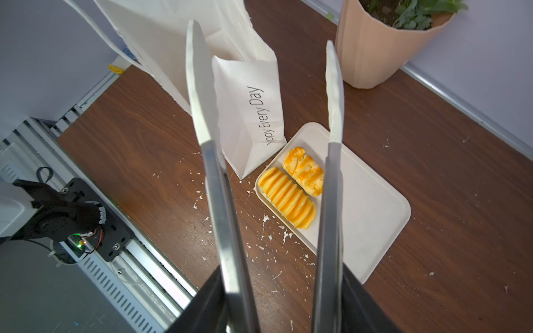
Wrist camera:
Q1. Which way should the end effector shift to line up with the tray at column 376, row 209, left or right?
A1. Right

Q2. Determine whether the bread at column 287, row 197 is within 20 inches of the end-effector fingertips.
A2. Yes

Q3. Along the line the hand is pointing, how far ahead of the fingertips does the tray lie?
A3. Approx. 11.6 inches

